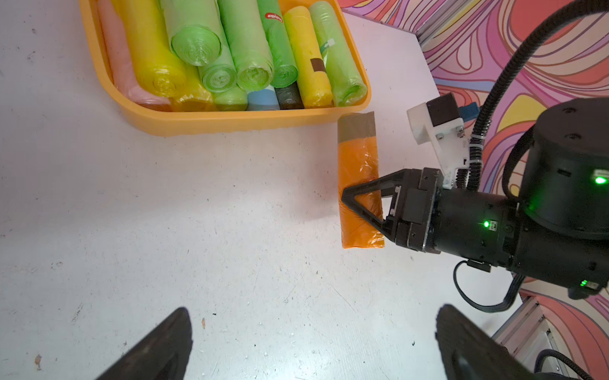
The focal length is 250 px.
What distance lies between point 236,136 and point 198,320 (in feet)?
0.69

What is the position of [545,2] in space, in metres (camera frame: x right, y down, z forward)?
(0.515, -0.376, 0.501)

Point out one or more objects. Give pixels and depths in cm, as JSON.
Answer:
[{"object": "storage box", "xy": [224, 123], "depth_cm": 27.6}]

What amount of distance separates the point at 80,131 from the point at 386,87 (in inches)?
20.69

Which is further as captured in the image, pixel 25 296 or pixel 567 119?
pixel 25 296

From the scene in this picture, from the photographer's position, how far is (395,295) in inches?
15.56

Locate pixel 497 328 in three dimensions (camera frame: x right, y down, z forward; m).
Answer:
(0.387, 0.259, 0.494)

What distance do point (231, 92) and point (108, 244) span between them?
0.645 feet

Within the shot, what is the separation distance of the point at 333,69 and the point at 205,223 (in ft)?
0.85

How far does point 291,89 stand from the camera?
352 mm

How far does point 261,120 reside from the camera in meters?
0.29

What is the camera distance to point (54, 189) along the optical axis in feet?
0.79

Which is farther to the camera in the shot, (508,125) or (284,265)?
(508,125)

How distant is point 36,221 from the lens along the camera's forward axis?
0.23 meters

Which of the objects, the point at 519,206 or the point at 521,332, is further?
the point at 521,332

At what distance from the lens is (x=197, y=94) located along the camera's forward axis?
0.27m

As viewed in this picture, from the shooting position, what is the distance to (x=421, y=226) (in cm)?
20.9

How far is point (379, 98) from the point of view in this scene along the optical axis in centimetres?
52.0
